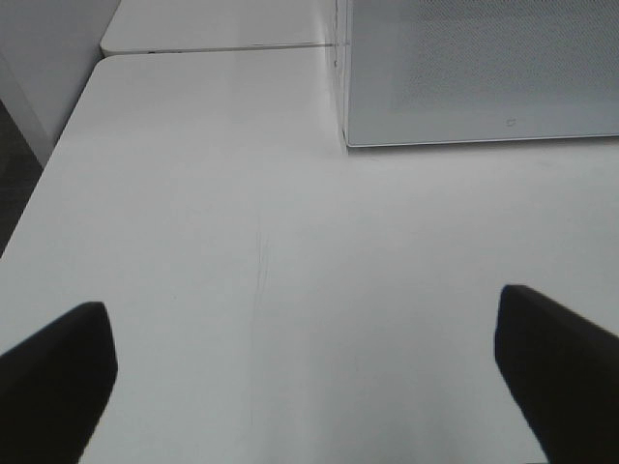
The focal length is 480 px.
Report the point-to-point distance between pixel (x=220, y=313) and pixel (x=547, y=206). [cm]
Answer:
33.2
How far are pixel (x=255, y=333) and pixel (x=169, y=83) from each other? [cm]
Answer:
40.3
What's the depth to pixel (x=220, y=313)? [cm]
Answer:
41.1
Tell me the distance from the viewpoint to pixel (x=300, y=52). [cm]
Answer:
69.0
